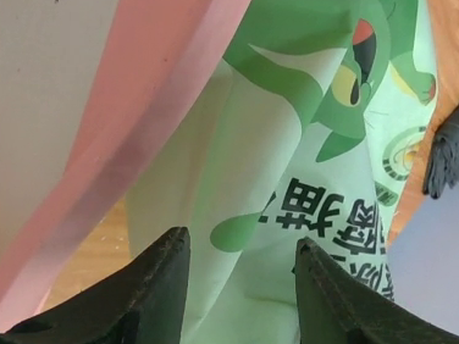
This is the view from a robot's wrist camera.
What is the forward (approach-axis) distance from the jaw tips to the light green printed bag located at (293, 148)? Give it in inches.
about 1.1 in
From the jaws, how far left or right is the light green printed bag? Give it in inches.
right by 0.7 in
